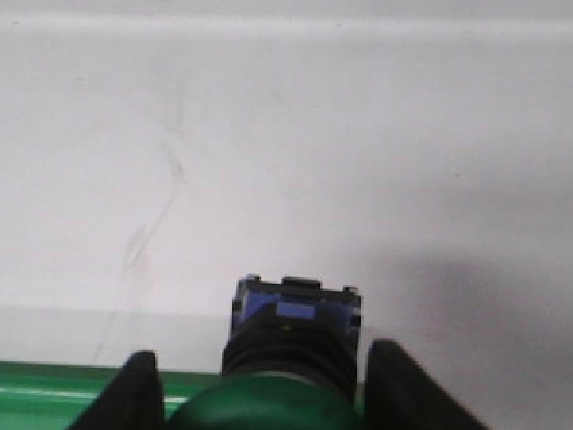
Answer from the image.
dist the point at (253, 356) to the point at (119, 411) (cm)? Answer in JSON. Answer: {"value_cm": 5.2}
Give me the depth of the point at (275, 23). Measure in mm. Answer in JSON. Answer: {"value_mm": 293}
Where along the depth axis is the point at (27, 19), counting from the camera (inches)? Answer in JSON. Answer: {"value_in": 11.8}
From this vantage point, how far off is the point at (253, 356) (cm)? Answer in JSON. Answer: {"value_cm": 13.8}
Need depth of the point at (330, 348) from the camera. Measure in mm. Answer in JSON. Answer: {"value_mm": 148}
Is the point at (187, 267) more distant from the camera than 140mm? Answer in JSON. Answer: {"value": true}
